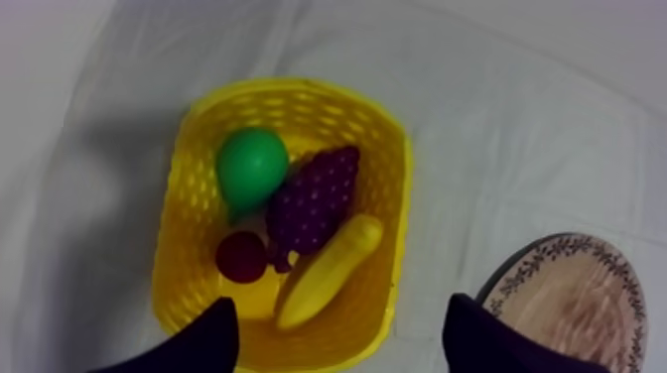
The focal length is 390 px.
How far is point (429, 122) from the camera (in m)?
0.42
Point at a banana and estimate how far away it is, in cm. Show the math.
Position in the image: (328, 272)
Opposite edges: (312, 260), (341, 286)
Span in the image = √((341 − 312)² + (286 − 260)²) = 39 px
Actual span ≈ 3.4 cm
Depth = focal length × actual span ÷ span in the image = 390 × 3.4 ÷ 39 = 34.0 cm
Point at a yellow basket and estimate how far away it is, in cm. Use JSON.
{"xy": [396, 189], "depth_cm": 30.7}
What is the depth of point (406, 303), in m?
0.40
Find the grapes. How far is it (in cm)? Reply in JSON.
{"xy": [313, 198], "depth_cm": 33.9}
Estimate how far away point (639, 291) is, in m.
0.41
